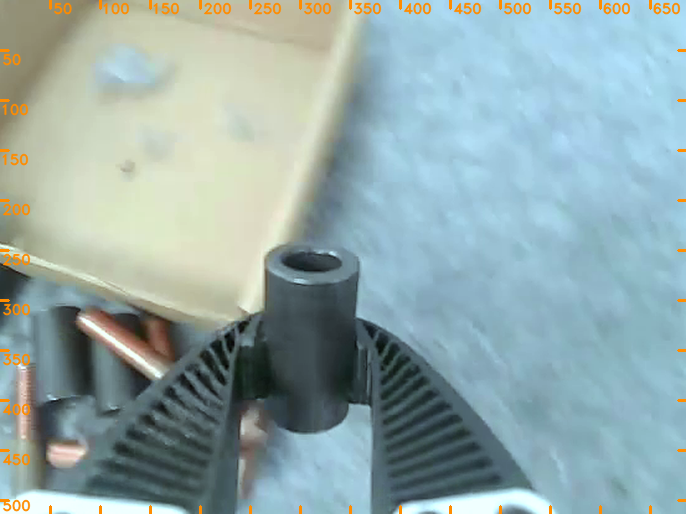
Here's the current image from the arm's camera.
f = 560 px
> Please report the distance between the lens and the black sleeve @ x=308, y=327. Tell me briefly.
Roughly 0.106 metres from the viewpoint.
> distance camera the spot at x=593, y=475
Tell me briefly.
It's roughly 0.203 metres from the lens.
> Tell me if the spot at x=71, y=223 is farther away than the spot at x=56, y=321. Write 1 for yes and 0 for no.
1
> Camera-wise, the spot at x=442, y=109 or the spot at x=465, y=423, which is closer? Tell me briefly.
The spot at x=465, y=423 is the nearer one.
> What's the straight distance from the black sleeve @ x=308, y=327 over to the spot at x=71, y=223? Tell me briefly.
~0.191 metres
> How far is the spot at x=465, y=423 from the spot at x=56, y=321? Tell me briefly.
~0.179 metres
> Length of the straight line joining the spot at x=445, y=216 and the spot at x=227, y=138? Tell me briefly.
That's roughly 0.112 metres.
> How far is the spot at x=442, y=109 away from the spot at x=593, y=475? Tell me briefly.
approx 0.175 metres
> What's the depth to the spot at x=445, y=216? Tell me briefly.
0.253 metres, roughly.
